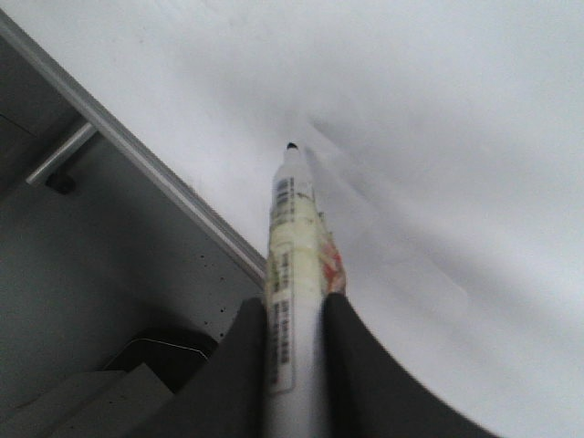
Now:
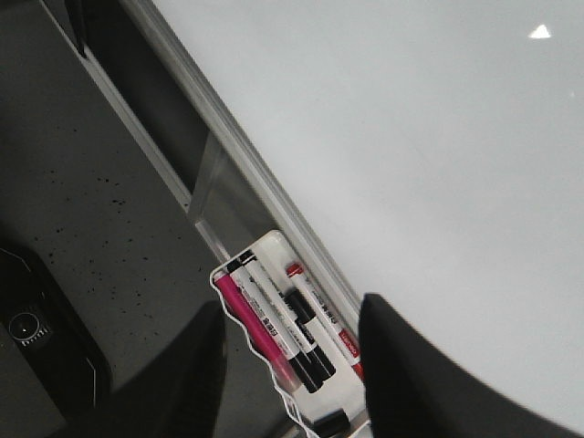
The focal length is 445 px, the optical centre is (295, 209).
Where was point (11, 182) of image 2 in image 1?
[172, 277]
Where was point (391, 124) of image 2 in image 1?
out of view
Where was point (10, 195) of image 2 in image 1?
[174, 289]
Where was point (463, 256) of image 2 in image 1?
out of view
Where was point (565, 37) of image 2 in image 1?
out of view
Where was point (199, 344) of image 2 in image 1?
on the gripper
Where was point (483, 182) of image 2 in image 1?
out of view
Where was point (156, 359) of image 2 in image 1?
on the gripper
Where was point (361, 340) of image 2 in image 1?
on the gripper
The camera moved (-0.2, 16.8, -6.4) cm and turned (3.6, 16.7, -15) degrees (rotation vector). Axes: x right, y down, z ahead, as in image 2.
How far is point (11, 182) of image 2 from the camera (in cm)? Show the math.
Match in image 1: (172, 277)
Lens distortion: small
Without the rotation = (172, 277) rotated by (-3.6, -16.7, 15) degrees = (-6, 259)
Parallax in y = 259 − 182 = 77 px
Pixels from centre = 259 − 209 = 50 px
Depth = (focal length × move down − pixels from centre × move ahead) / parallax = (445 × 16.8 − 50 × (-6.4)) / 77 = (7476 − (-320)) / 77 = 7796 / 77 = 101.2 cm
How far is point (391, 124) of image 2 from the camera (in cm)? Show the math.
Match in image 1: out of view, so can't triangulate
Depth ≈ 24.6 cm
